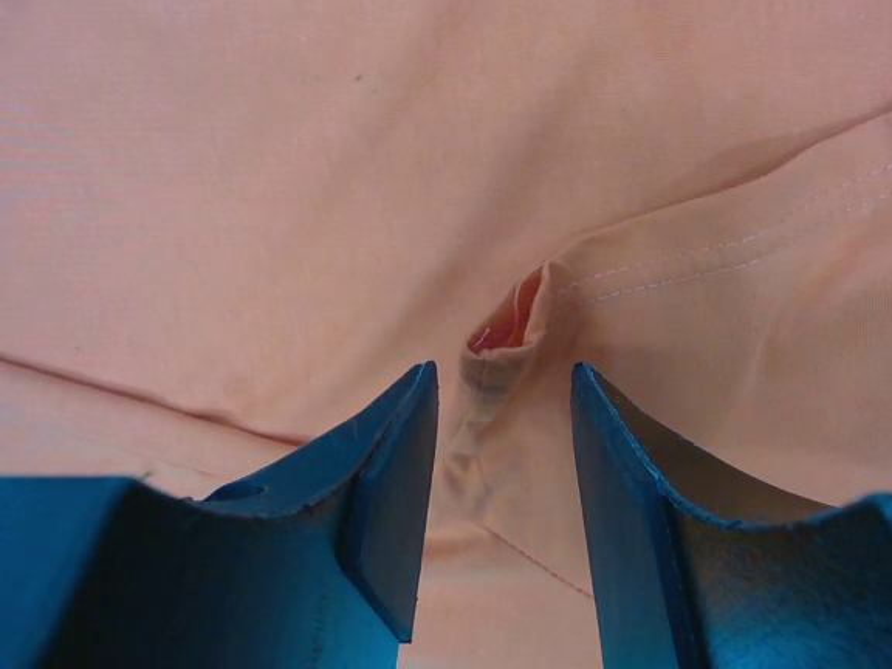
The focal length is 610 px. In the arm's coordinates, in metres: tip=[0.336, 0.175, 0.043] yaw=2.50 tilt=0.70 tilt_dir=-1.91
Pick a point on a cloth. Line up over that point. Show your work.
Cloth: at (295, 149)
Going straight down, the gripper lands at: (512, 366)
Gap right in the picture ≈ -0.069 m
Gap up in the picture ≈ 0.056 m
Picture right, in the arm's axes = (cos(yaw), sin(yaw)) = (cos(2.50), sin(2.50)) = (-0.801, 0.598)
Picture up, in the arm's axes = (-sin(yaw), cos(yaw)) = (-0.598, -0.801)
Move = gap right · picture right + gap up · picture up = -0.069 · (-0.801, 0.598) + 0.056 · (-0.598, -0.801) = (0.022, -0.086) m
New position = tip + move = (0.336, 0.175) + (0.022, -0.086) = (0.358, 0.089) m
Length of the move = √(0.022² + (-0.086)²) = 0.089 m
Lined up before the move (within 0.02 m)? 0.089 ≥ 0.02, so no
